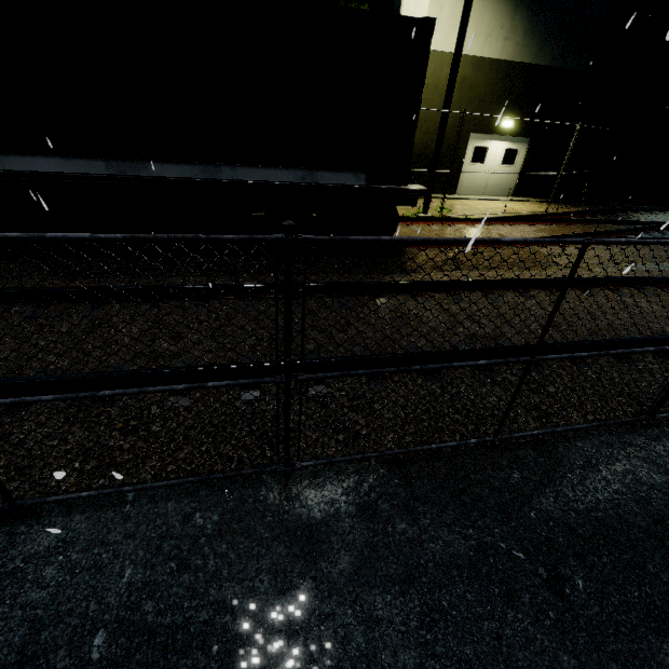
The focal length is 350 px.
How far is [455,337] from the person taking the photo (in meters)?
5.05

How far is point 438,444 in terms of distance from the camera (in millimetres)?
3471

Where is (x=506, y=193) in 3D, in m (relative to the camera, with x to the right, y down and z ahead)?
(8.22, -6.72, 16.49)

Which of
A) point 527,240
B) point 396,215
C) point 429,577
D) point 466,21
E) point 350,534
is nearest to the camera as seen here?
point 527,240

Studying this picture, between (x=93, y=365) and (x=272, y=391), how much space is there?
209cm

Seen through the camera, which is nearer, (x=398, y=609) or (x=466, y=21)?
(x=398, y=609)

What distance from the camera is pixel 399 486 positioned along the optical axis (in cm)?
311

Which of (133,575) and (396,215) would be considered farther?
(396,215)

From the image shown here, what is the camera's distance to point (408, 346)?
4714mm

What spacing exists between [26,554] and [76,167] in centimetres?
587

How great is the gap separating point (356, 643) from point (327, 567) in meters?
0.46

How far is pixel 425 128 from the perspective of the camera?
1410cm

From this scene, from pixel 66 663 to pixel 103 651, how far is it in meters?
0.18

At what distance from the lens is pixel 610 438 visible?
380cm

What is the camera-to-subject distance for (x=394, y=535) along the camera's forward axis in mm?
2732

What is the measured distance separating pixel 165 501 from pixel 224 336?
2.24m

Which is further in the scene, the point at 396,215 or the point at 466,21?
the point at 466,21

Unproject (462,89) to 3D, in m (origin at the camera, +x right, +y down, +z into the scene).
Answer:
(5.05, -9.69, 13.60)

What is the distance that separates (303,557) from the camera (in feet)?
8.36

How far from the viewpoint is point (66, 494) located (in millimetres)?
2747

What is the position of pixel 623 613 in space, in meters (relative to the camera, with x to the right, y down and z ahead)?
(2.07, 2.00, 2.51)

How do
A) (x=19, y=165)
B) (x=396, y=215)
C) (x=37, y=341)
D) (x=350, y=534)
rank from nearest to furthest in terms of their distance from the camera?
(x=350, y=534), (x=37, y=341), (x=19, y=165), (x=396, y=215)

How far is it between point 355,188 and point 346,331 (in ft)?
11.3
